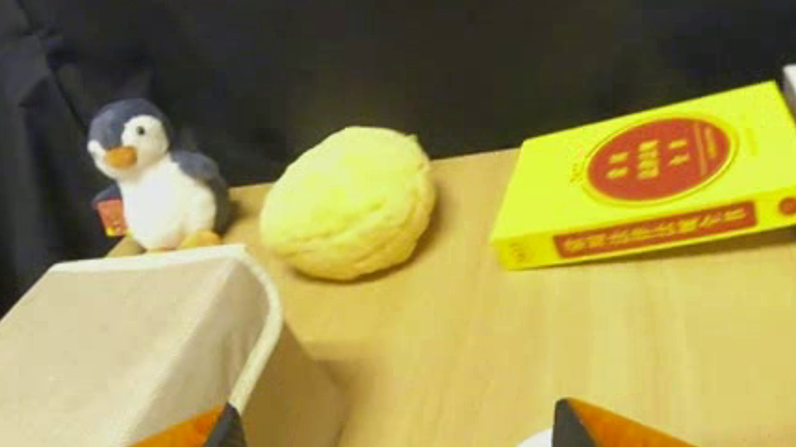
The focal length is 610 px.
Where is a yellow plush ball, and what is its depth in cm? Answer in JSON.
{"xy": [346, 210], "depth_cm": 51.4}
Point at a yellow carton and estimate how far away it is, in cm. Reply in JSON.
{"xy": [693, 173], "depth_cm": 43.5}
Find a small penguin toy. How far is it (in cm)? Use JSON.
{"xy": [173, 186], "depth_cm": 66.8}
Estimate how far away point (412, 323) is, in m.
0.466
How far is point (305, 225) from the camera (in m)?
0.521
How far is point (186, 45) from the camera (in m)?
0.887
